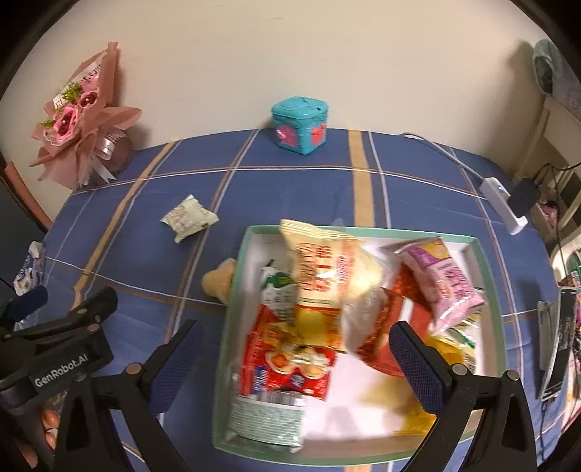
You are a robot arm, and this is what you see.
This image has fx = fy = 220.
estimated depth of the spot at pixel [198, 163]: 0.372 m
the spot at pixel [346, 181] vs the spot at pixel [365, 130] farther: the spot at pixel [365, 130]
Euclidean distance the spot at pixel [275, 220] to the spot at pixel [418, 119]: 0.387 m
the spot at pixel [275, 220] depth estimate: 0.282 m
the spot at pixel [374, 245] z distance from camera: 0.249 m
the spot at pixel [418, 119] distance from lens: 0.357 m
the spot at pixel [346, 181]–the spot at pixel [198, 163] distance: 0.274 m
